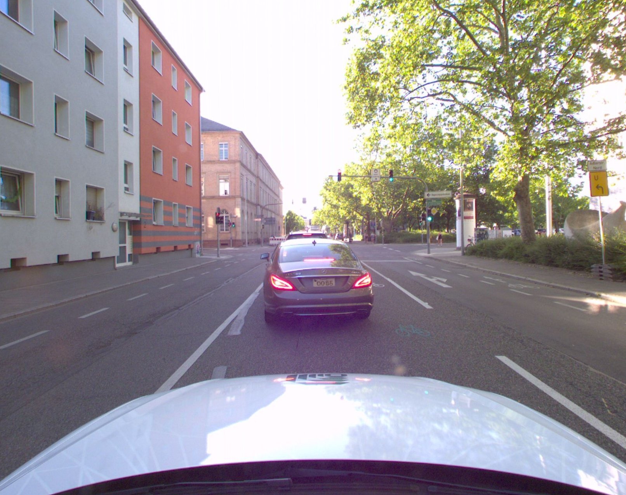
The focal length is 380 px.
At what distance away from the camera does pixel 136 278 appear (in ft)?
44.8

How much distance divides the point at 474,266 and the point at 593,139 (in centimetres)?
667

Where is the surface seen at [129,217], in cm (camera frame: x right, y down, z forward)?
(-844, -139, 1715)

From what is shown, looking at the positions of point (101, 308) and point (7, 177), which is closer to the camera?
point (101, 308)

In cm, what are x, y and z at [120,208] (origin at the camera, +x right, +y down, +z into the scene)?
(-846, -169, 1635)

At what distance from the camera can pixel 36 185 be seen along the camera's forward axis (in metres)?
11.4

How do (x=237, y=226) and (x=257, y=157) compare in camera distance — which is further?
(x=257, y=157)

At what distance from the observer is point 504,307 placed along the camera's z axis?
7.69 m

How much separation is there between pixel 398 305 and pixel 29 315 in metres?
7.83

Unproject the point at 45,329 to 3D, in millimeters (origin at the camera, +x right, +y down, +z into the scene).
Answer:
(-4710, 1405, 6661)

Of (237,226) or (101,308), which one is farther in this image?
(237,226)

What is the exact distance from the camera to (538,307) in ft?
25.3

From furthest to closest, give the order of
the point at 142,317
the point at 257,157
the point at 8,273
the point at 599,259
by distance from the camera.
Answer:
the point at 257,157 > the point at 599,259 > the point at 8,273 > the point at 142,317

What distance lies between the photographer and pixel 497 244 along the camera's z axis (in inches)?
754

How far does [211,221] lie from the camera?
4452 cm

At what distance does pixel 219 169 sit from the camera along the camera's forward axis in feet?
145

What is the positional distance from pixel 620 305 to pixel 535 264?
7.73 metres

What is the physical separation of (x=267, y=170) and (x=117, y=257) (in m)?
51.7

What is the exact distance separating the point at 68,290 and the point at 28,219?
2531 mm

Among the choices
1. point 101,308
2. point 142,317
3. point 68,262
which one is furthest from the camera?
point 68,262

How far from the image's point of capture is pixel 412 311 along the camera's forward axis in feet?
24.0

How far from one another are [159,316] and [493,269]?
1263 centimetres

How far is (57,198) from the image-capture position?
12907 millimetres
